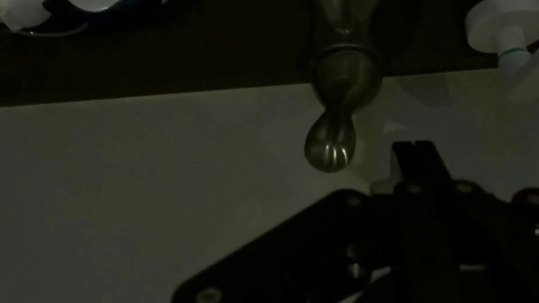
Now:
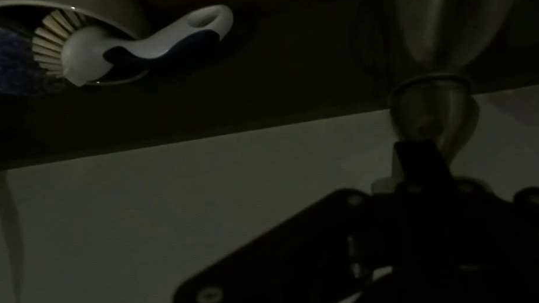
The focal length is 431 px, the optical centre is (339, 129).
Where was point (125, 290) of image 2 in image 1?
[44, 236]
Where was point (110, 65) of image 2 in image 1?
[48, 14]
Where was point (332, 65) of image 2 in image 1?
[265, 39]
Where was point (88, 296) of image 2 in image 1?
[2, 241]
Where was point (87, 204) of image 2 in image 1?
[7, 152]
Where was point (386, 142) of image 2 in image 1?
[308, 112]
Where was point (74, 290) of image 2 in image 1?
out of view
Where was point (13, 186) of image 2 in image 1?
out of view
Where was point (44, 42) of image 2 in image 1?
out of view
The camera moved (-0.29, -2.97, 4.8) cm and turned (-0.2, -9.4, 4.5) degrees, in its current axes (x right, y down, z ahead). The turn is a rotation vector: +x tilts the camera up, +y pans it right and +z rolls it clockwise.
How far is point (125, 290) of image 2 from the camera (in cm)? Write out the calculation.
Same point in image 1: (44, 236)
Lens distortion: small
Corrected for the turn = (44, 236) rotated by (0.2, 9.4, -4.5) degrees = (146, 243)
Parallax in y = 243 - 290 = -47 px
Pixels from centre = 243 - 129 = 114 px
Depth = (focal length * move down - pixels from centre * move ahead) / parallax = (431 * (-2.97) - 114 * 4.8) / (-47) = (-1280.07 - 547.2) / (-47) = -1827.27 / (-47) = 38.9 cm
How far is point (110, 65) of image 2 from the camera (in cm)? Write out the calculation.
Same point in image 1: (48, 14)
Lens distortion: small
Corrected for the turn = (48, 14) rotated by (0.2, 9.4, -4.5) degrees = (134, 41)
Parallax in x = 134 - 110 = 24 px
Pixels from centre = 134 - 339 = -205 px
Depth = (focal length * move right - pixels from centre * move ahead) / parallax = (431 * (-0.29) - (-205) * 4.8) / 24 = (-124.99 - (-984)) / 24 = 859.01 / 24 = 35.8 cm
